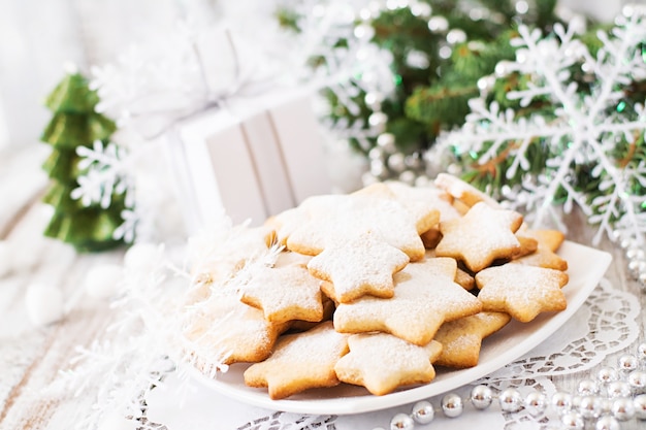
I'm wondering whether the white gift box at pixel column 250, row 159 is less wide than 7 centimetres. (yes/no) no
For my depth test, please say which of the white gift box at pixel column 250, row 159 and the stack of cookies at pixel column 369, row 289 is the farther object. white gift box
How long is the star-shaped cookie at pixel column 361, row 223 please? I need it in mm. 82
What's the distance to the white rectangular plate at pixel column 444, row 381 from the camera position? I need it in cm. 56.3
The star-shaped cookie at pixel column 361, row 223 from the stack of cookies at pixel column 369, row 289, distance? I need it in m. 0.061
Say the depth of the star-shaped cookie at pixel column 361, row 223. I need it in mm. 631
